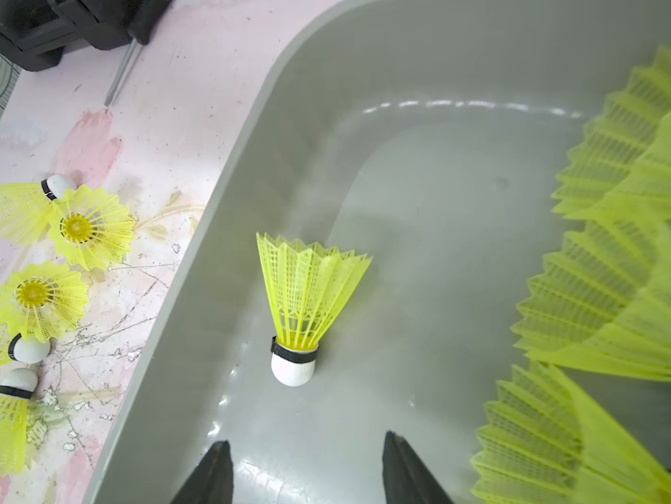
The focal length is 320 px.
**Question:** To drag the neon-yellow shuttlecock at (90, 232) toward the middle of the image, which side of it do you hold, right or left?
**Answer:** Right

**Question:** From which side should air be blown at the neon-yellow shuttlecock at (90, 232) to move it away from the photo's middle, left or right?
**Answer:** Right

